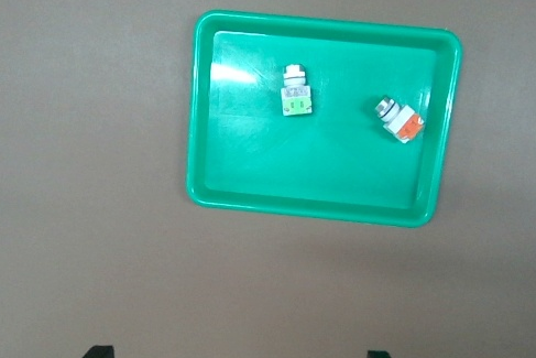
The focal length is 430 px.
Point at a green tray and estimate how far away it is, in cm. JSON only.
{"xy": [328, 162], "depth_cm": 59.0}
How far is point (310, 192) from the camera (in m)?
0.60
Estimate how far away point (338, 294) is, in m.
0.63
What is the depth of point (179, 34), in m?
0.56
